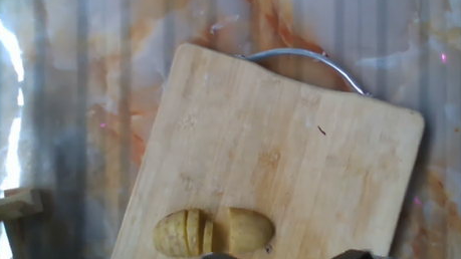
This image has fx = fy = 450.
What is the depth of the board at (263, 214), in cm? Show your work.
Real size: about 23.2 cm
Edge pixels: (137, 177), (388, 251)
Apparent size = sqrt((388 - 137)^2 + (251 - 177)^2) = 262 px
Distance = focal length * real size / apparent size = 450 * 23.2 / 262 = 39.8 cm
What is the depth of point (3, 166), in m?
0.418
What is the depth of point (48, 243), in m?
0.418
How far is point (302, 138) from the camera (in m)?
0.405
